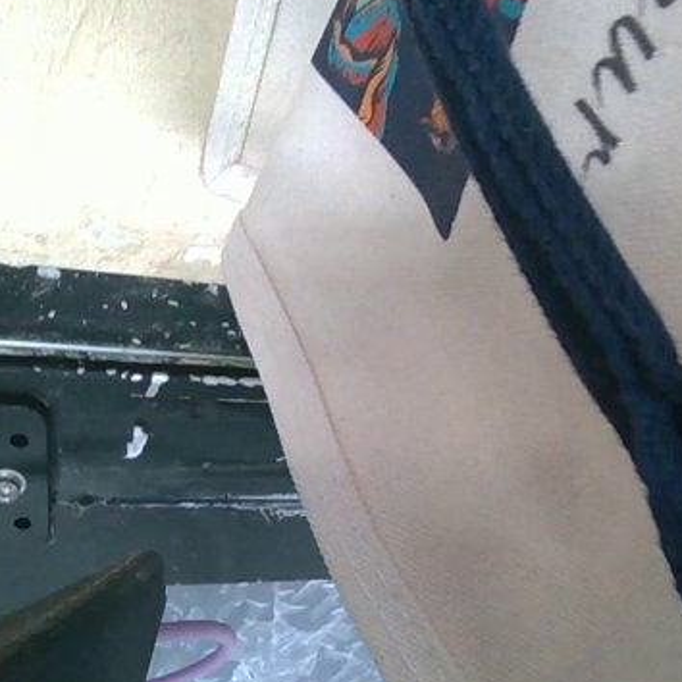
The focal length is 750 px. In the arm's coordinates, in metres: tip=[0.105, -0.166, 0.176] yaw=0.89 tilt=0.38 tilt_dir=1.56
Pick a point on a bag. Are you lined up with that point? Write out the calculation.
Bag: pixel (644, 353)
Spot straight below the gripper: (267, 264)
Error right in the image ≈ 0.013 m
Error up in the image ≈ 0.071 m (measured in the arm's xy plane; from this camera angle, the point appears below the landing spot)
Image right, in the arm's axes = (cos(yaw), sin(yaw)) = (cos(0.89), sin(0.89)) = (0.629, 0.777)
Image up, in the arm's axes = (-sin(yaw), cos(yaw)) = (-0.777, 0.629)
Move = error right · image right + error up · image up = 0.013 · (0.629, 0.777) + 0.071 · (-0.777, 0.629) = (-0.047, 0.055) m
Target = tip + move = (0.105, -0.166) + (-0.047, 0.055) = (0.058, -0.111) m
Distance to move = √((-0.047)² + 0.055²) = 0.072 m
Lined up (within 0.02 m)? 0.072 ≥ 0.02, so no
